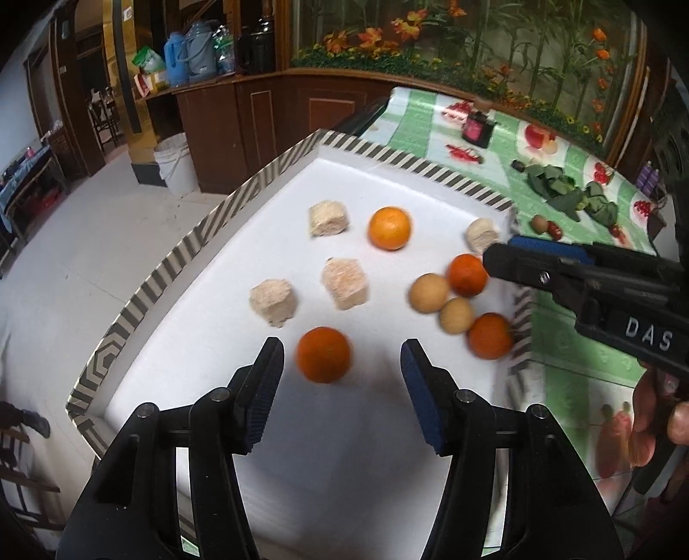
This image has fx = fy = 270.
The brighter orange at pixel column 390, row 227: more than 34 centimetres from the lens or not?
no
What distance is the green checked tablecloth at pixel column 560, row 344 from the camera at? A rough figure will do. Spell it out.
seventeen centimetres
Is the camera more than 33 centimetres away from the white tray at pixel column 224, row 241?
no
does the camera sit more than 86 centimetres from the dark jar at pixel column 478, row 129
no
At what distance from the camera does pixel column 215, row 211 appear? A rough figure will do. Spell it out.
sixteen centimetres
